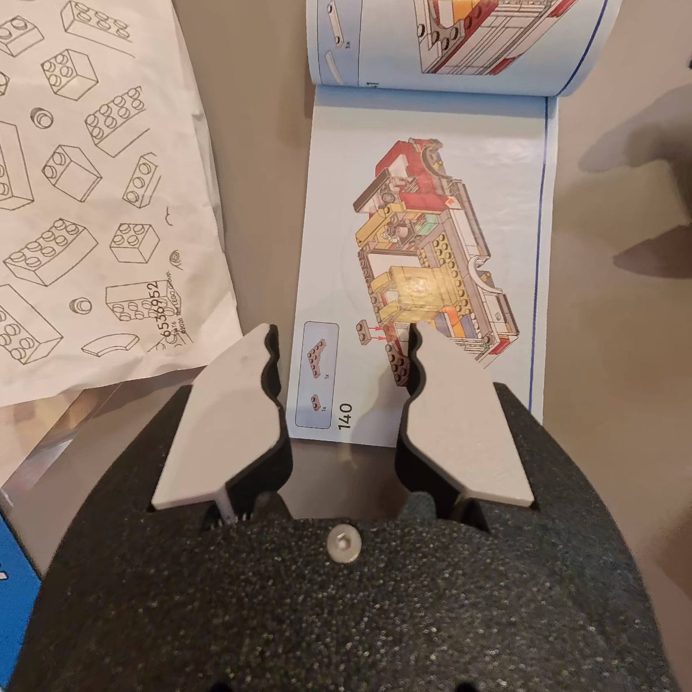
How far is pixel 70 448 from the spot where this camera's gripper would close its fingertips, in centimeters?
16.3

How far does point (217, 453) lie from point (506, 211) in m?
0.168

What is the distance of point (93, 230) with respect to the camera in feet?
0.395

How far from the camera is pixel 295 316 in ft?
0.503

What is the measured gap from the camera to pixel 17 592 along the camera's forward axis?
5.58 inches

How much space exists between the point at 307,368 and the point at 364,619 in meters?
0.115

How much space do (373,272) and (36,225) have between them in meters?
0.142

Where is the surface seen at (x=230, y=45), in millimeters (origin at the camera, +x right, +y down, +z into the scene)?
(-66, -171, 165)

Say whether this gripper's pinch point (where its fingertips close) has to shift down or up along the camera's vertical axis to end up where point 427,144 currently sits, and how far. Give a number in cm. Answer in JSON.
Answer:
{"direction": "up", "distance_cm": 9.6}

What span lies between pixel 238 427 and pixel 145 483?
22mm

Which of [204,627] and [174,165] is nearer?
[204,627]

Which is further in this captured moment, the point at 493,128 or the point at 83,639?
the point at 493,128

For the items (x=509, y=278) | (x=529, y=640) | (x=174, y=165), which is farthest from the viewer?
(x=509, y=278)

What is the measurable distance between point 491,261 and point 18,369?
0.208m

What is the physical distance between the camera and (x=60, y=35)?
0.114 metres

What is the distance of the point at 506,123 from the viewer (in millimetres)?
151

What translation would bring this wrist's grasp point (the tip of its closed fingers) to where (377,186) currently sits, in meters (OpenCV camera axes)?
(0.017, -0.075, 0.010)

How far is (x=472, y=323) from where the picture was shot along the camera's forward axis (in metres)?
0.148

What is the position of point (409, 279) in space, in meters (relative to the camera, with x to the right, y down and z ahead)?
(0.033, -0.035, 0.151)

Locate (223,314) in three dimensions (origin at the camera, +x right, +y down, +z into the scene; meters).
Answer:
(-0.059, -0.015, 0.140)

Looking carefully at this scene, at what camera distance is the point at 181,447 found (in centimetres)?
7.0

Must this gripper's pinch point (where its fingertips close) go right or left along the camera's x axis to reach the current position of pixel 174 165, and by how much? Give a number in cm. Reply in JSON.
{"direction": "left", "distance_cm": 7.3}

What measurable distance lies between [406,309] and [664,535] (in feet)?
0.545

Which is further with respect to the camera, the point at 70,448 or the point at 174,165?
the point at 70,448

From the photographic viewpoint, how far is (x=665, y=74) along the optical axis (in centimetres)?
15.3

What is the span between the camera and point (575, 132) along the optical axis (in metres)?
0.154

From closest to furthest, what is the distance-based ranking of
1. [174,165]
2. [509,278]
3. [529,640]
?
1. [529,640]
2. [174,165]
3. [509,278]
